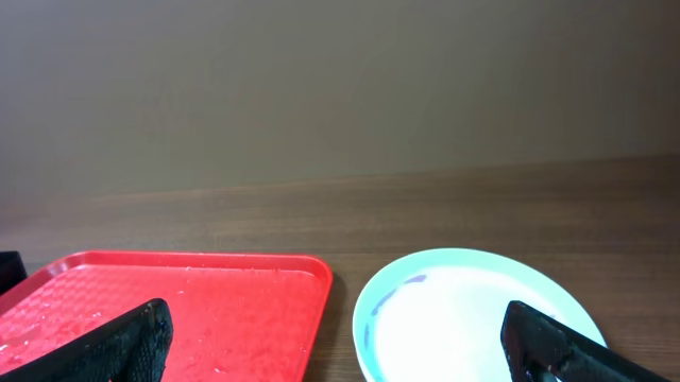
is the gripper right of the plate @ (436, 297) Nope
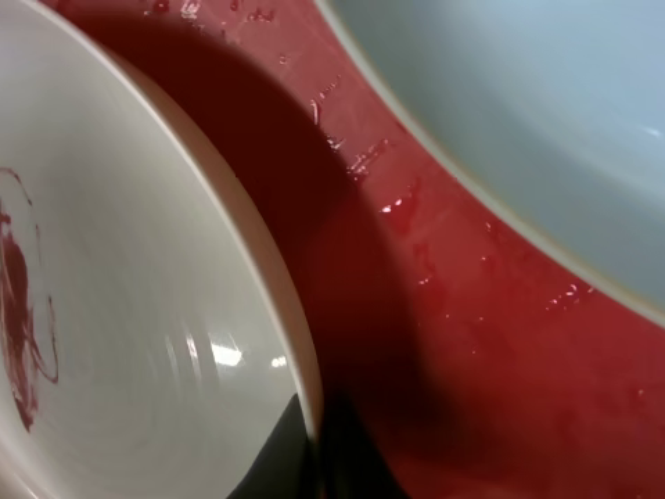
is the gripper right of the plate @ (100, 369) Yep
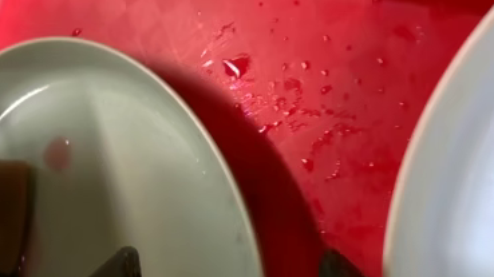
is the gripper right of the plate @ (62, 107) Yep
